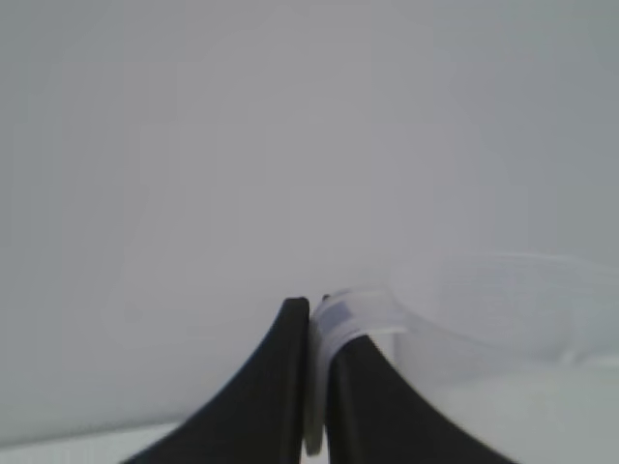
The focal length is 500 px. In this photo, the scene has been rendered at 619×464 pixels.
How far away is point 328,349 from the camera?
0.10 m

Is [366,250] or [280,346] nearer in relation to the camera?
[280,346]

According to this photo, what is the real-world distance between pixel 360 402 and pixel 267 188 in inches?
13.43

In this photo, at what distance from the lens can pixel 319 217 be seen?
42.2cm

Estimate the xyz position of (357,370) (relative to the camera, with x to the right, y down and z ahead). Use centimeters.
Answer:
(0.7, 2.6, 8.6)

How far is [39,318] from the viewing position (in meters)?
0.42

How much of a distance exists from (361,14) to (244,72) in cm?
9.9

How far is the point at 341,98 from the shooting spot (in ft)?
1.30

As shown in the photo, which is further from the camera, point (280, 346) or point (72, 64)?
point (72, 64)

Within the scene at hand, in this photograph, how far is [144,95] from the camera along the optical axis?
379 mm

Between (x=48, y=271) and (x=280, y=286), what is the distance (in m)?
0.19

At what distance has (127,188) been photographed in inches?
15.60

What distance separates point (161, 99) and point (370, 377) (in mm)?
343

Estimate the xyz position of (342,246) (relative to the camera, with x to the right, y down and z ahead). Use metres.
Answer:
(0.023, 0.023, 0.431)

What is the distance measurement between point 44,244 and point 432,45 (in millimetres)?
346

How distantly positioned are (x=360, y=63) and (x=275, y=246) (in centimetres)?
16.4

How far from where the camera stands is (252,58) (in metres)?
0.38

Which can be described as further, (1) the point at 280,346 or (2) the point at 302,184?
(2) the point at 302,184

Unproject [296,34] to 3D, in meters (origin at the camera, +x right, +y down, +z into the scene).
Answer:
(-0.015, -0.141, 0.381)

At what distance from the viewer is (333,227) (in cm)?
42.6

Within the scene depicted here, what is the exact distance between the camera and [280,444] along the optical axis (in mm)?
64
